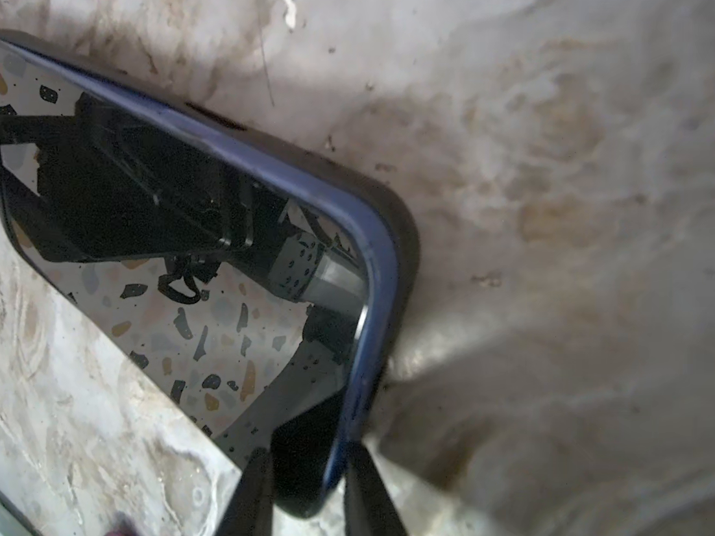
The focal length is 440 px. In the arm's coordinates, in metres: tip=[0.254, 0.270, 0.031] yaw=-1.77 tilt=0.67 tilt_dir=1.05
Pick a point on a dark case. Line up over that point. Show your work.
Dark case: pixel (399, 237)
Spot straight below the gripper: (310, 466)
Gap right in the picture ≈ 0.015 m
Gap up in the picture ≈ 0.050 m
Picture right, in the arm's axes = (cos(yaw), sin(yaw)) = (cos(-1.77), sin(-1.77)) = (-0.198, -0.980)
Picture up, in the arm's axes = (-sin(yaw), cos(yaw)) = (0.980, -0.198)
Move = gap right × picture right + gap up × picture up = 0.015 × (-0.198, -0.980) + 0.050 × (0.980, -0.198) = (0.046, -0.025) m
New position = tip + move = (0.254, 0.270) + (0.046, -0.025) = (0.300, 0.245) m
Length of the move = √(0.046² + (-0.025)²) = 0.052 m
Lined up to begin with (within 0.02 m)? 0.052 ≥ 0.02, so no
